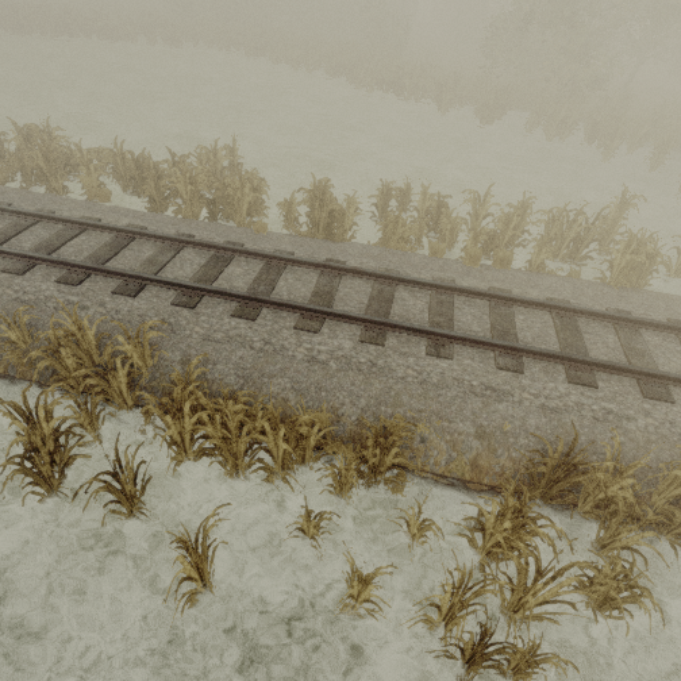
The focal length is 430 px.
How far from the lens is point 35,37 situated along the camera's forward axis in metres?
31.6

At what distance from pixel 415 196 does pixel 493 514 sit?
12.3 m

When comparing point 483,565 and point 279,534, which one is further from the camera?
point 279,534

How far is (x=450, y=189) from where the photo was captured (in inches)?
624

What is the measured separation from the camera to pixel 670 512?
20.3 ft

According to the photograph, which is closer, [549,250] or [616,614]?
[616,614]

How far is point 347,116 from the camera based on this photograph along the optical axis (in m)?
22.1

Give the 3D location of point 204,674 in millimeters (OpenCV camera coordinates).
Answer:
(-1541, 3777, 5250)

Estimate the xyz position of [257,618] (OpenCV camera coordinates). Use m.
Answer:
(-1.03, 3.43, 5.68)

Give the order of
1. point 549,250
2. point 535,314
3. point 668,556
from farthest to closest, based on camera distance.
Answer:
point 549,250 → point 535,314 → point 668,556

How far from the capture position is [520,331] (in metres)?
8.37

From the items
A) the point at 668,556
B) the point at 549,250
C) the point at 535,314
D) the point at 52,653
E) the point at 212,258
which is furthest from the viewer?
the point at 549,250

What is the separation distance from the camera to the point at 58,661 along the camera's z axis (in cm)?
525

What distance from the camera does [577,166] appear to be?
59.6ft

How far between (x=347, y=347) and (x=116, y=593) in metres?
4.71

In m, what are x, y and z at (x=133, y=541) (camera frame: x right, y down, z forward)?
(-2.86, 2.74, 6.24)

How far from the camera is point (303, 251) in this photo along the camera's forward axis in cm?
998

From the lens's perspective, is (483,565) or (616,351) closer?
(483,565)

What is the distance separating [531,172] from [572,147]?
450 cm

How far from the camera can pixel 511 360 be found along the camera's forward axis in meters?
7.70

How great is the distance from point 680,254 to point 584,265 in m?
2.24
